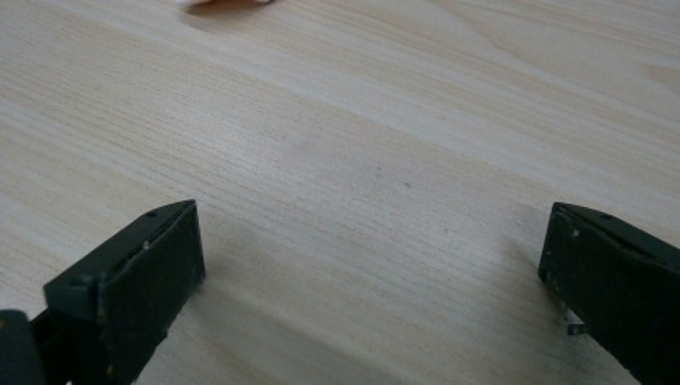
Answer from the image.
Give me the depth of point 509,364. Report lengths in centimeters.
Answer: 8.8 cm
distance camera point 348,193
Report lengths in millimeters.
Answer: 110 mm
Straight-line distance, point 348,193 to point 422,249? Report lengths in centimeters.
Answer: 2.8 cm
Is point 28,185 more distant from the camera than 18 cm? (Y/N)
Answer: N
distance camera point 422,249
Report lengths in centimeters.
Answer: 10.2 cm
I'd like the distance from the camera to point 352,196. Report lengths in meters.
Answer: 0.110 m
